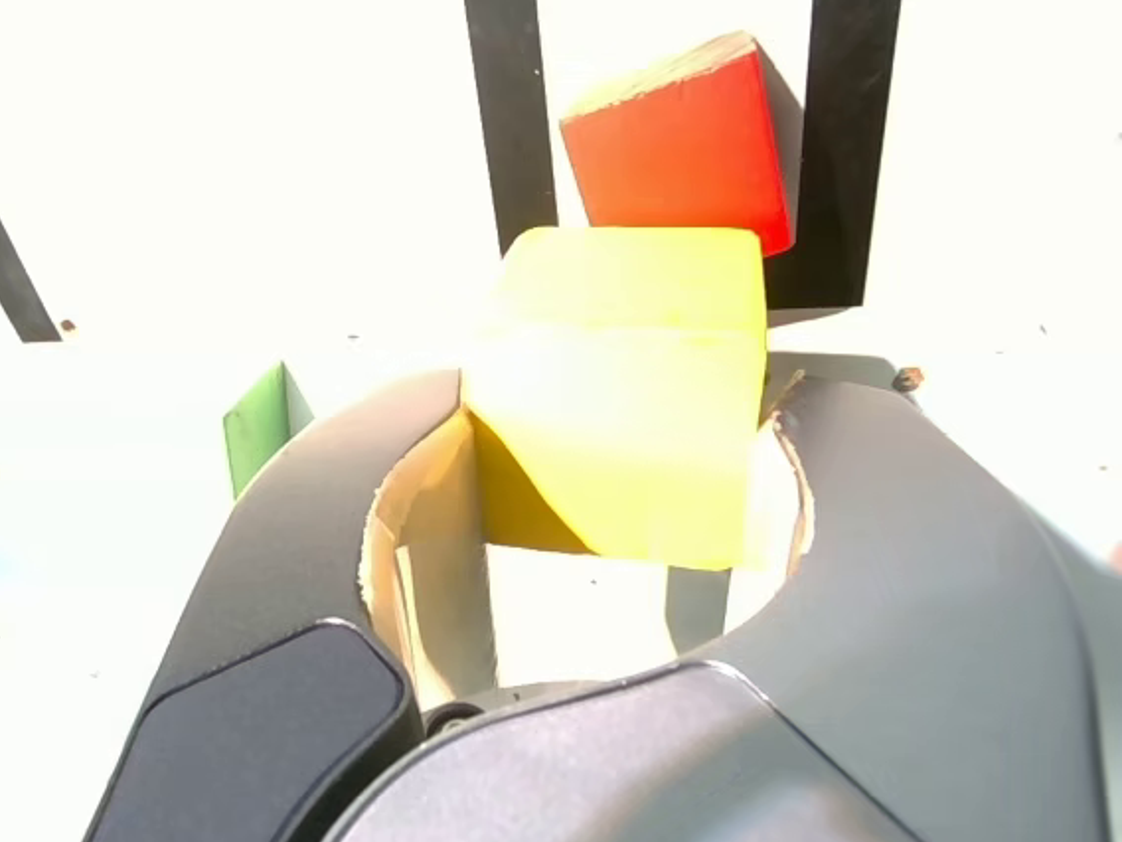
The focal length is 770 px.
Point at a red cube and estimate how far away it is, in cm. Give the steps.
Position in the image: (672, 143)
Edges: (576, 176), (776, 139)
Apparent size = √((776 - 576)² + (176 - 139)²) = 203 px
Physical size ≈ 4.0 cm
Depth = focal length × physical size / apparent size = 770 × 4.0 / 203 = 15.2 cm
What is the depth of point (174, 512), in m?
0.32
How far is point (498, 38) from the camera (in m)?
0.19
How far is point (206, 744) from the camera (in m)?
0.07
